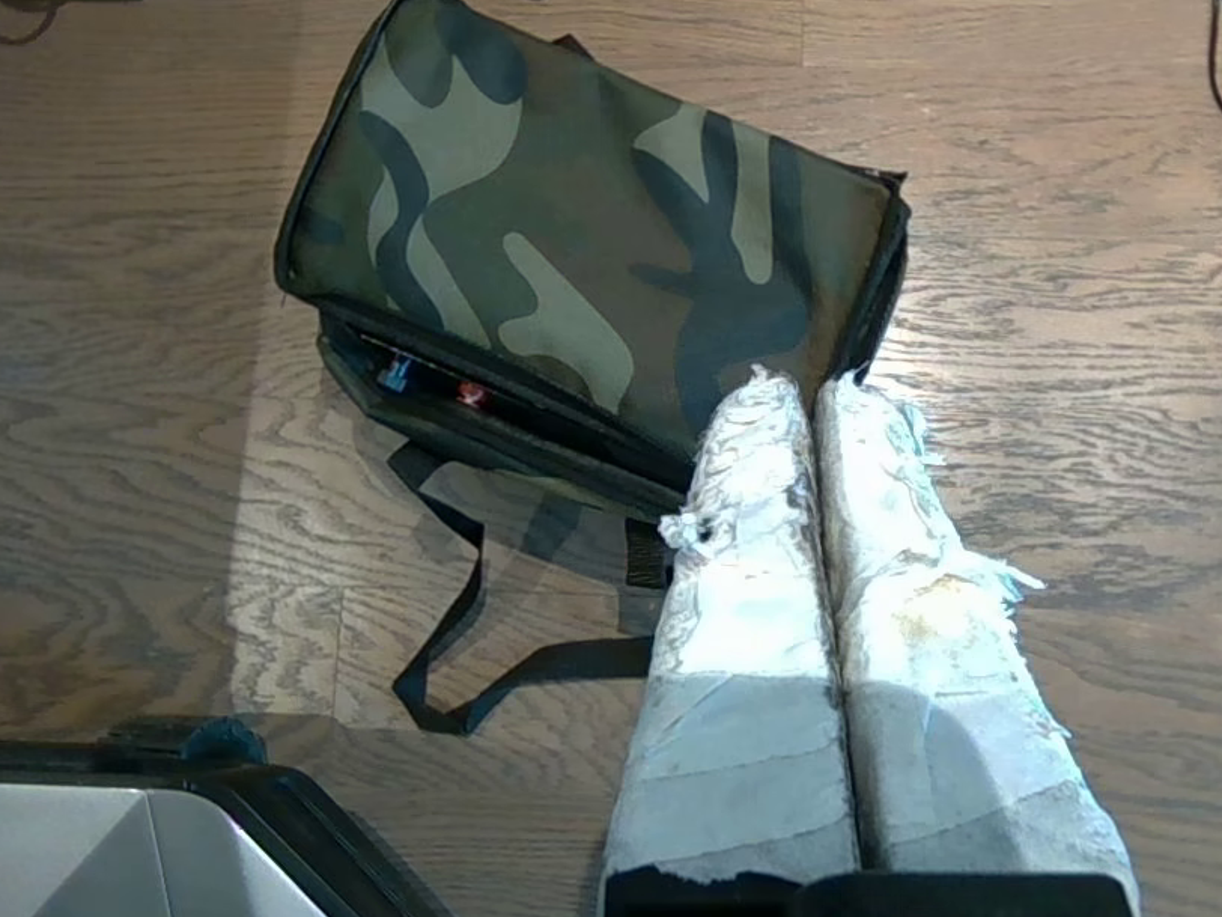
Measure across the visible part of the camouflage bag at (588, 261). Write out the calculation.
Physical size ~ 28.6 cm
Endpoints: (474, 546), (657, 92)
Apparent size = sqrt((657 - 474)**2 + (546 - 92)**2) = 489 px
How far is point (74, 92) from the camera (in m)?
0.72
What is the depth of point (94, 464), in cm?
67.4
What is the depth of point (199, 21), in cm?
73.2
